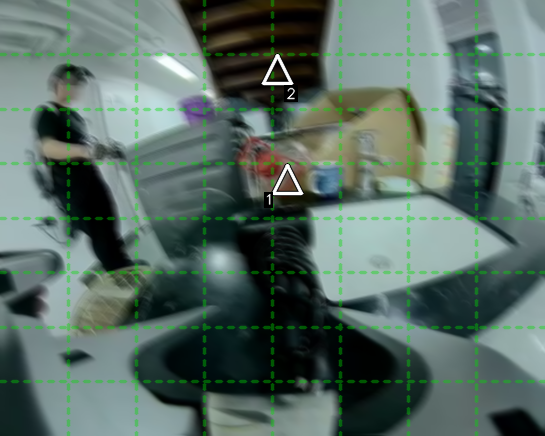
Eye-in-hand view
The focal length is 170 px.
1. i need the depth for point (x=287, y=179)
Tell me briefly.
50.7 centimeters from the camera.
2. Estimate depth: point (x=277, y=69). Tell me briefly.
It's 172.8 centimeters away.
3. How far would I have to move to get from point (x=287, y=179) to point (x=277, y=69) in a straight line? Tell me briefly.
209.4 centimeters or so.
